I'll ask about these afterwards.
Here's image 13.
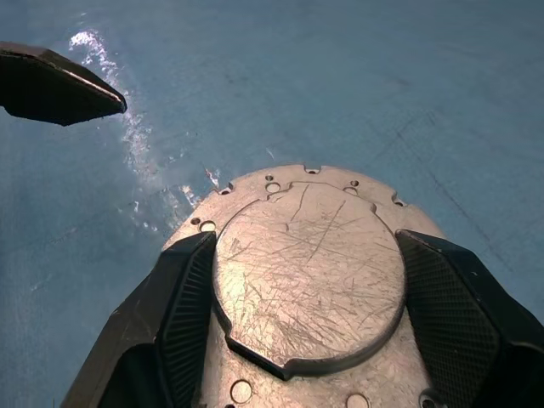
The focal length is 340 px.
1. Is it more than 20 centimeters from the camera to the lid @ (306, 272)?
no
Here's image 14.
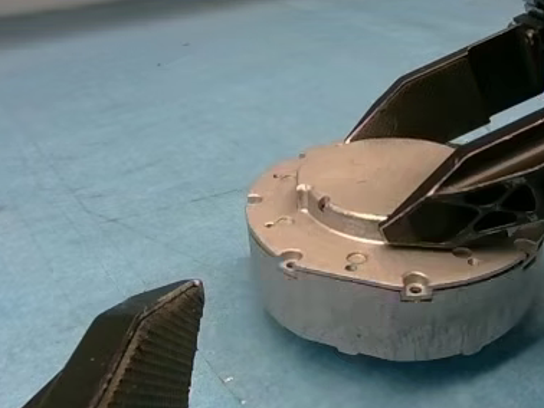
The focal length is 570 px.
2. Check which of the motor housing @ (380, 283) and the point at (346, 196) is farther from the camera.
the point at (346, 196)
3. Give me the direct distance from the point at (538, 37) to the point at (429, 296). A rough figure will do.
10 centimeters
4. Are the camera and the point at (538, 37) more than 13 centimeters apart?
yes
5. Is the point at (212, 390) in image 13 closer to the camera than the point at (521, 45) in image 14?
yes
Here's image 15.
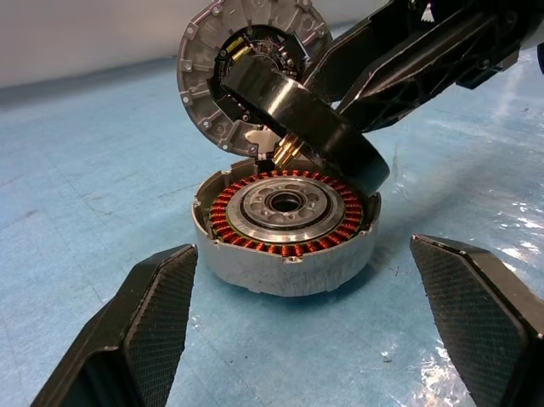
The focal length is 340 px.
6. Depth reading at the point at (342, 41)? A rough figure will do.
16 centimeters
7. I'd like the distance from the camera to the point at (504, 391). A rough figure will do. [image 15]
6 centimeters
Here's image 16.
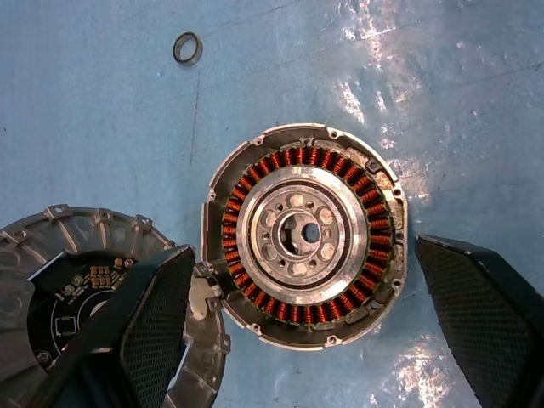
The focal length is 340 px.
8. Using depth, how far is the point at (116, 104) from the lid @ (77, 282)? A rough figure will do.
16 centimeters
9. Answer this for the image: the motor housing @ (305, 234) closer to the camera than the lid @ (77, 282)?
no
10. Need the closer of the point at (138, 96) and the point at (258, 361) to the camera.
the point at (258, 361)
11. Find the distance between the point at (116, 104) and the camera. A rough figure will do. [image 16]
22 centimeters
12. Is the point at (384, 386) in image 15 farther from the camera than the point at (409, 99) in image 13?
no
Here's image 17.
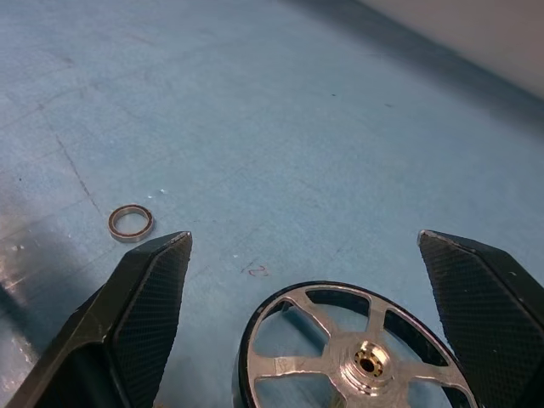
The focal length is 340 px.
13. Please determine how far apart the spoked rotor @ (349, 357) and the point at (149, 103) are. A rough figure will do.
20 centimeters
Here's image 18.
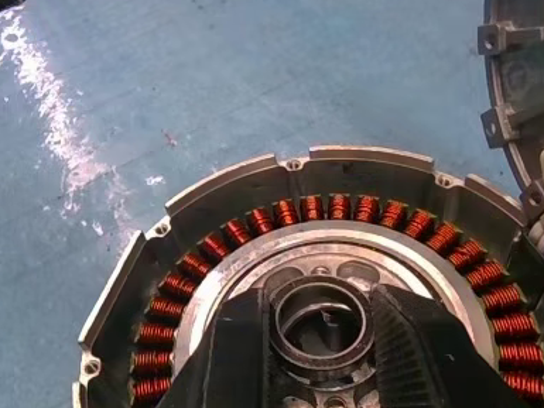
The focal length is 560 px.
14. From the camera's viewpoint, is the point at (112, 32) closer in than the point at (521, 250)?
no
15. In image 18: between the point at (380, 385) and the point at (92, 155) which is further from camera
the point at (92, 155)
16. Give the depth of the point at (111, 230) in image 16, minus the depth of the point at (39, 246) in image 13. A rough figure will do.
-4 centimeters
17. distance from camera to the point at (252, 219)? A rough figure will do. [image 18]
12 centimeters
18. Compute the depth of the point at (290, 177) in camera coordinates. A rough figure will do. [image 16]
14 centimeters
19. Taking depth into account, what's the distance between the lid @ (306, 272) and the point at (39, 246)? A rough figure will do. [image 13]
13 centimeters
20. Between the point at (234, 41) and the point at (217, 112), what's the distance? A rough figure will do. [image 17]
12 centimeters
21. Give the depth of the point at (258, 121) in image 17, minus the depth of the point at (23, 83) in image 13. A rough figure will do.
13 centimeters
